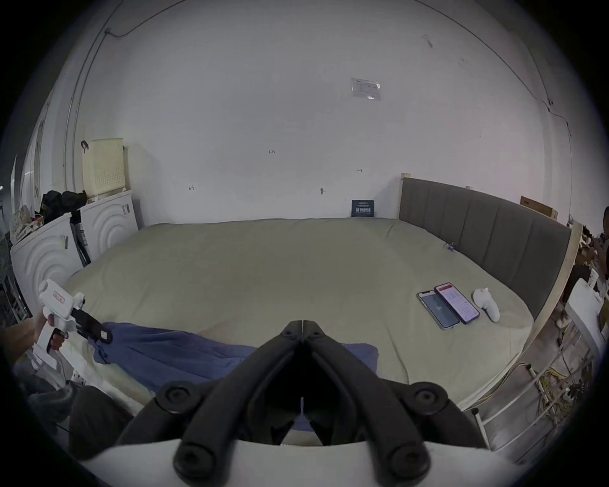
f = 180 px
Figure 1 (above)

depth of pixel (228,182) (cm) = 116.7
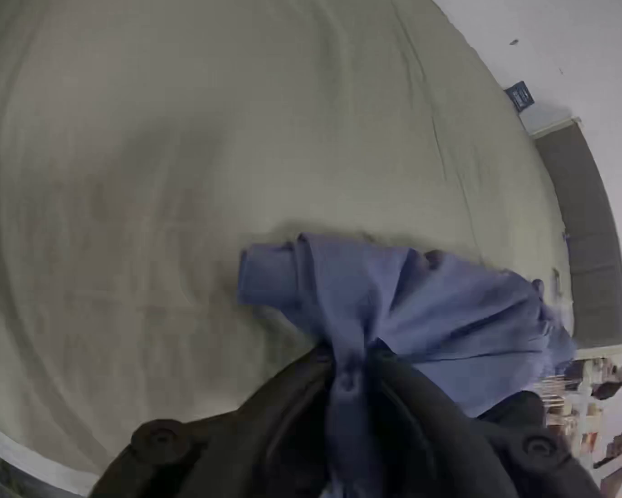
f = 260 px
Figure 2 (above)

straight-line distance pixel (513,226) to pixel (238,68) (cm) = 45.8
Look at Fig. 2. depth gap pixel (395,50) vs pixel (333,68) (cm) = 6.0
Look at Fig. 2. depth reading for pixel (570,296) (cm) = 66.3
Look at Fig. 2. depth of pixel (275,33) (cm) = 14.5
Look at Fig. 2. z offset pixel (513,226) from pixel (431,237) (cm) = 15.2
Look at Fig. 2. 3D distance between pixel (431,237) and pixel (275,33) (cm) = 20.4
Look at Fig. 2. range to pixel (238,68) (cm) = 12.8
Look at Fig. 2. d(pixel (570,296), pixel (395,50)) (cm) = 113.2
